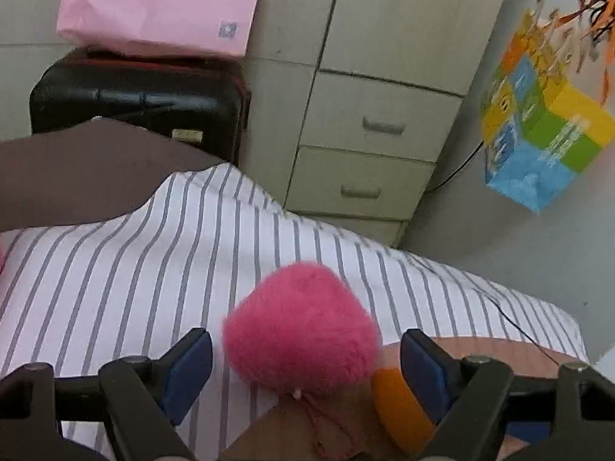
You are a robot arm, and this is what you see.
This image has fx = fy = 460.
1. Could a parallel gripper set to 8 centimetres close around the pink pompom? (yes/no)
Yes
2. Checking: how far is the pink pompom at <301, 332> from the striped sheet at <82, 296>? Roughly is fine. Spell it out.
Eleven centimetres
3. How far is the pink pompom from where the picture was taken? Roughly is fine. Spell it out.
Eighteen centimetres
